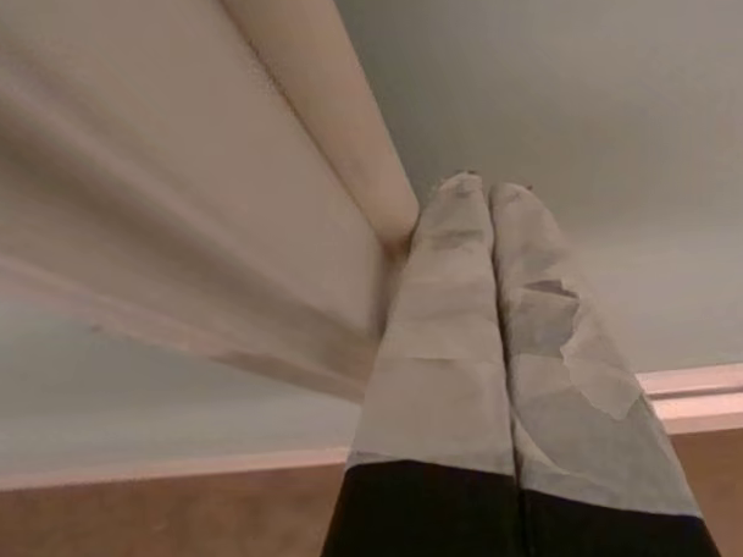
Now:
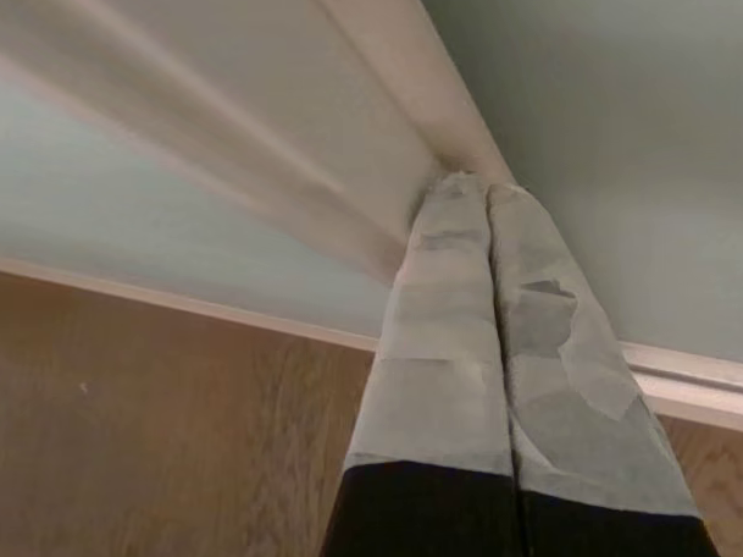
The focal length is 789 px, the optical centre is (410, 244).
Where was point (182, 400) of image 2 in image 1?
out of view
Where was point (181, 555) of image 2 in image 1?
out of view
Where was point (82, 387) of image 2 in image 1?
out of view
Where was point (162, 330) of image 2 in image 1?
out of view
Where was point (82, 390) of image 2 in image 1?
out of view
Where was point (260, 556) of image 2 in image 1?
out of view
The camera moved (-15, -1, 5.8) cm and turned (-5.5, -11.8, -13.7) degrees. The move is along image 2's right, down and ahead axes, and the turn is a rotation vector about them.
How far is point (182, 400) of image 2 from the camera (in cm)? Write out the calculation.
Same point in image 1: out of view, so can't triangulate
Depth ≈ 87.7 cm
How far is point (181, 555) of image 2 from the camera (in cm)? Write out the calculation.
Same point in image 1: out of view, so can't triangulate
Depth ≈ 83.6 cm
